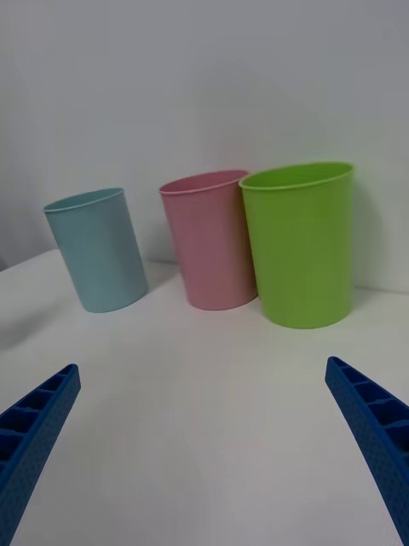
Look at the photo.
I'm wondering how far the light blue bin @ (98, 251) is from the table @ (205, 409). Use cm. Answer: 34.7 centimetres
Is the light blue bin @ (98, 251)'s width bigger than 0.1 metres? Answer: yes
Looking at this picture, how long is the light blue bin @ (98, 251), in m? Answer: 0.264 metres
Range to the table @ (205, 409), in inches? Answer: 16.1 inches
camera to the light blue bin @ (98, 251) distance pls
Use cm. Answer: 60.9 centimetres
